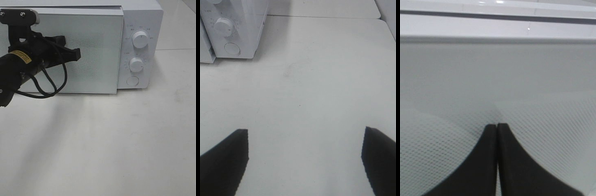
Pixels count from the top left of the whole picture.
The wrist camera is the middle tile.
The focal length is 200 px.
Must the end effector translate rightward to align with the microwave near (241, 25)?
Nope
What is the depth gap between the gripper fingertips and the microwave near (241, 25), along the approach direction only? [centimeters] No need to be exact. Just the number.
37
